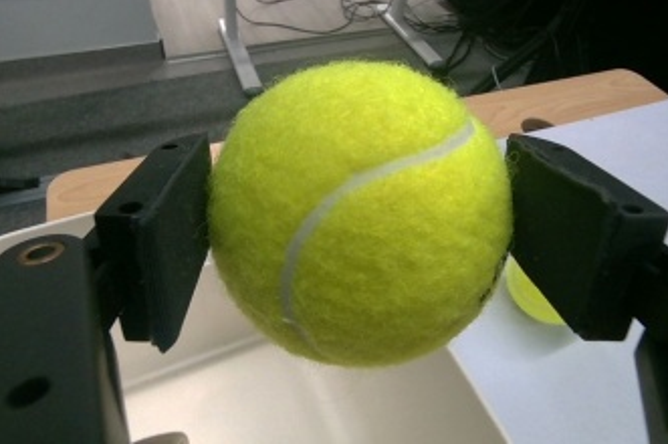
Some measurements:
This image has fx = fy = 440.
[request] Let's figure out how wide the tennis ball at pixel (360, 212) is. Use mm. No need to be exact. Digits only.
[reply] 66
